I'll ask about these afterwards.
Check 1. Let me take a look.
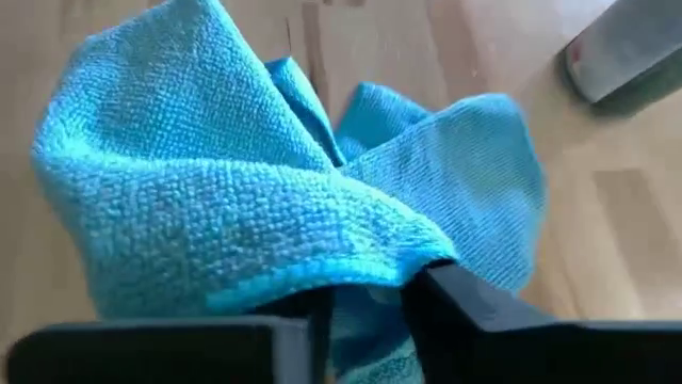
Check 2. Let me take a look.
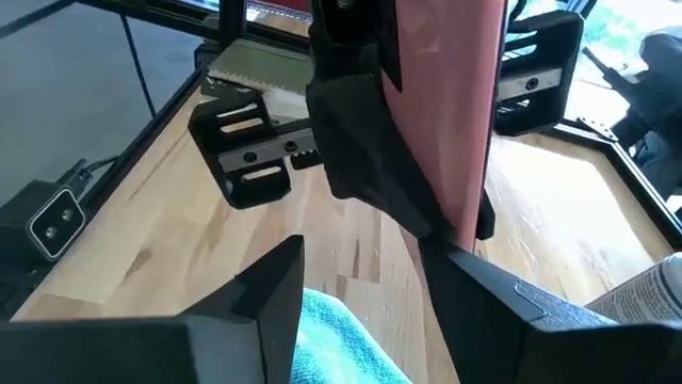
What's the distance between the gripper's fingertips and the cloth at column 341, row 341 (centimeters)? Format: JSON {"value_cm": 20.6}
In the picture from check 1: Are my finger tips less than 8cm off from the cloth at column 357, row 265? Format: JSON {"value": true}
